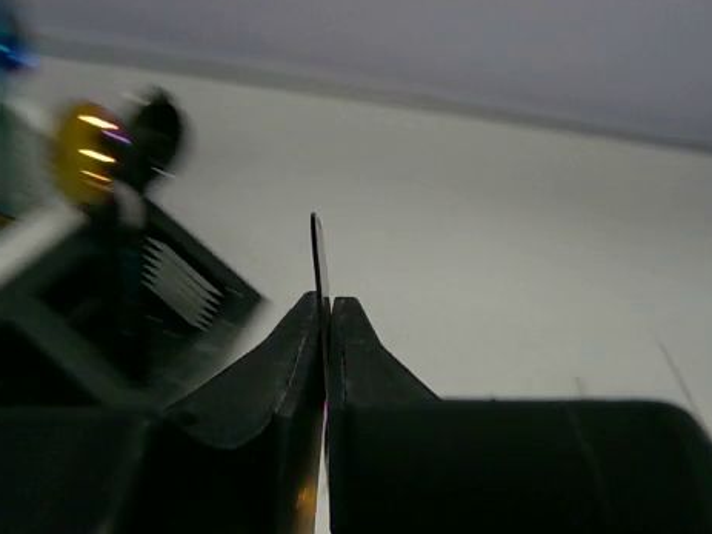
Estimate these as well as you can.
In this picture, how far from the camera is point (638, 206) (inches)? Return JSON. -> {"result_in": 28.4}
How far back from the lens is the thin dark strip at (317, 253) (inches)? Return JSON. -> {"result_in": 20.7}
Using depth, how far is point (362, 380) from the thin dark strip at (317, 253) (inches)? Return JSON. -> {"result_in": 17.3}
